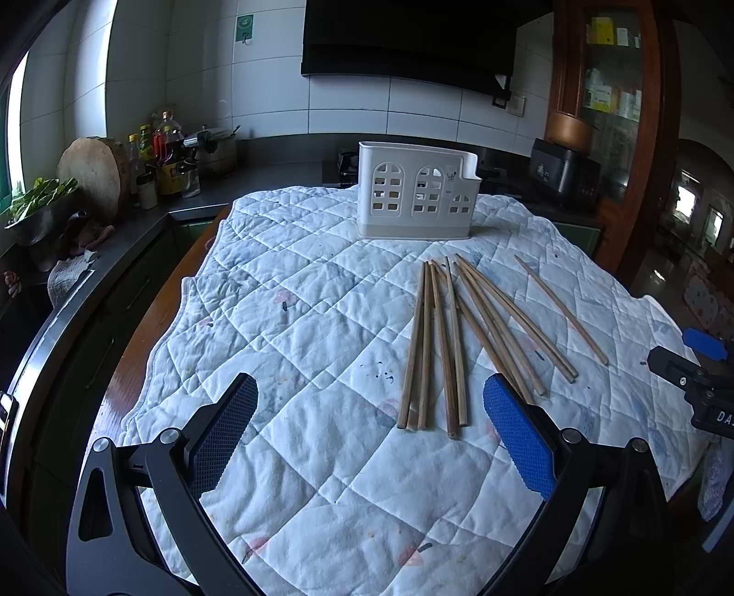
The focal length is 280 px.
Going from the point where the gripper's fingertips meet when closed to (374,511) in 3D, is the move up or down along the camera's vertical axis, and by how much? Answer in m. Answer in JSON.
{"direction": "down", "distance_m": 0.098}

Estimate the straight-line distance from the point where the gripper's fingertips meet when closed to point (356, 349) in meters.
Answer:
0.12

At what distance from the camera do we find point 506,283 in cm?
35.3

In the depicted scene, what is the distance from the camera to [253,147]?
37.95 inches

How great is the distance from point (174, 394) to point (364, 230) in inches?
13.24

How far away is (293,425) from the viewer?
0.603 ft

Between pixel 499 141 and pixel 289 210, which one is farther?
pixel 499 141

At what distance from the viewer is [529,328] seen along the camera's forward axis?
0.892 ft

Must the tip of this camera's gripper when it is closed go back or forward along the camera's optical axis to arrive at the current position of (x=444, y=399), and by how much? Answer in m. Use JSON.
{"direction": "forward", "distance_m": 0.076}

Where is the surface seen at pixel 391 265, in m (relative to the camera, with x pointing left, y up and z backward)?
(-0.027, 0.040, -0.364)

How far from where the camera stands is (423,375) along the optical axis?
22.2cm

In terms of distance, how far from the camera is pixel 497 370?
0.23 m

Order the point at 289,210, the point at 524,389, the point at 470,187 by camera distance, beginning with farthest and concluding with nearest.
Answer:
the point at 289,210
the point at 470,187
the point at 524,389

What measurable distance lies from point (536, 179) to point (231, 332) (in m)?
1.19

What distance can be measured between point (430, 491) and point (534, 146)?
49.70 inches

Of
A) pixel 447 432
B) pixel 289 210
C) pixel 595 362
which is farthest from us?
pixel 289 210

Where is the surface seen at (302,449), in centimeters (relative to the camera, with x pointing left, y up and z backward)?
(4.7, -10.5, -17.0)

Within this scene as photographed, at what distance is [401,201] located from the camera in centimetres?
39.4

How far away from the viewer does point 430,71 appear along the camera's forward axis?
2.760 ft

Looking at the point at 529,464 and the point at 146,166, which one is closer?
the point at 529,464

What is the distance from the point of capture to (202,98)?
2.618 ft

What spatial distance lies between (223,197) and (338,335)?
2.078 feet

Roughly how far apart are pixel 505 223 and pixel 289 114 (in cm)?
93.0

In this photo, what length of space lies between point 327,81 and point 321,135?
0.24m

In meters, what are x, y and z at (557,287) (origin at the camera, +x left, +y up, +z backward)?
(-0.278, 0.014, -0.355)

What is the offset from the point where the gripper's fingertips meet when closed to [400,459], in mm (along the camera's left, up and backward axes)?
(-21, -75, -37)
